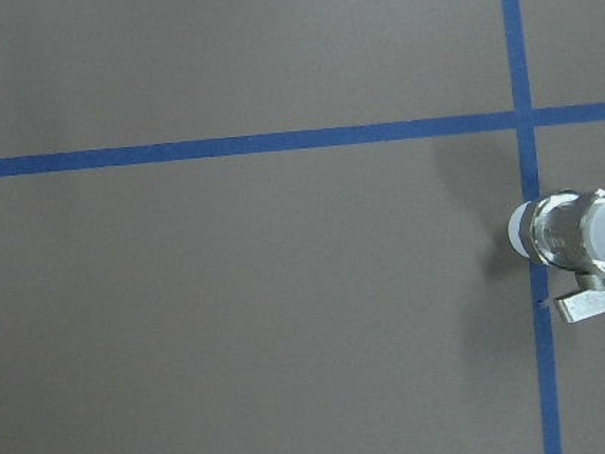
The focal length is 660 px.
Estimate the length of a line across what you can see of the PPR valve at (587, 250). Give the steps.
Actual span ≈ 6.6 cm
Edges: (584, 193), (592, 315)
Span in the image = √((592 - 584)² + (315 - 193)²) = 122 px
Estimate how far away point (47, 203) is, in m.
0.369
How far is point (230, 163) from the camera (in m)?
0.368
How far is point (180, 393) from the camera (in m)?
0.369
